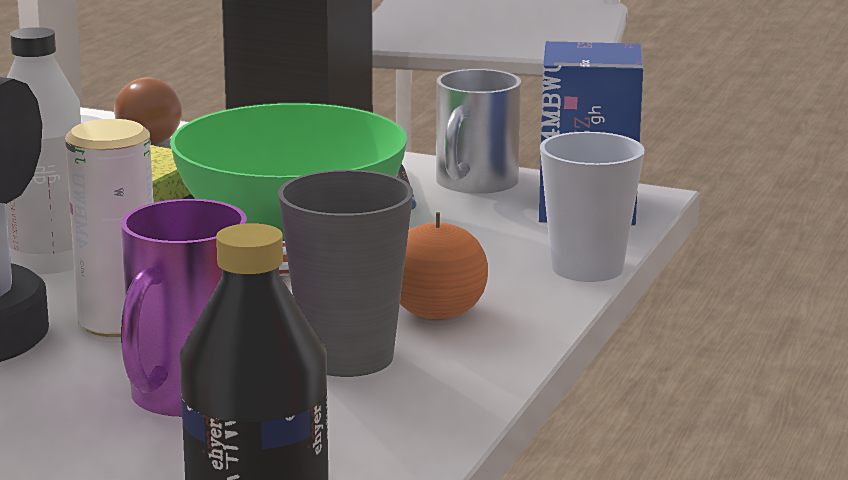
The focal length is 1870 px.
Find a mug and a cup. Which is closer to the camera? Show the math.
Mug: pixel (478, 130), depth ≈ 144.9 cm
Cup: pixel (348, 261), depth ≈ 111.8 cm
Compare the depths: 111.8 < 144.9
Answer: cup
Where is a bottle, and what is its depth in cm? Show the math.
Position in the image: (253, 372)
Edge pixels: (180, 353), (325, 350)
Size in pixels = √((325 - 180)² + (353 - 350)²) = 145 px
True size ≈ 6.7 cm
Distance = focal length × true size / size in pixels = 1870 × 6.7 / 145 = 86.4 cm
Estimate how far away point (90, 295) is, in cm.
119.8
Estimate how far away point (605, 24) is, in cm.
320.7
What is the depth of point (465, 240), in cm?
121.8
